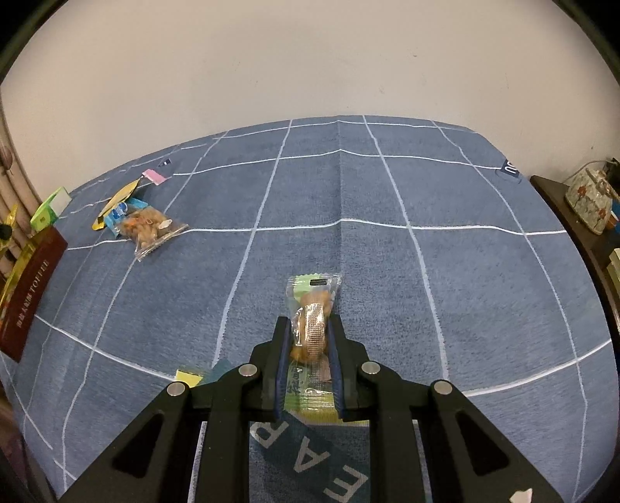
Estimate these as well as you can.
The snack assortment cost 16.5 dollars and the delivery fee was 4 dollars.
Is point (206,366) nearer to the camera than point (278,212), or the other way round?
Closer: point (206,366)
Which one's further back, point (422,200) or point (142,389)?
Looks like point (422,200).
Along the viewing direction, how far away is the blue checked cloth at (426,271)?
5.7 inches.
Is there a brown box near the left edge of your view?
Yes, there is a brown box near the left edge.
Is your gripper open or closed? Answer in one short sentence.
My gripper is partly open, with its fingers apart on either side of a small packet.
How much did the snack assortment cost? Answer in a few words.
16.5 dollars
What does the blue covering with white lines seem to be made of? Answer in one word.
Fabric
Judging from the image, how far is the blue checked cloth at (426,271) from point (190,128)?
About 19.5 inches, straight-line.
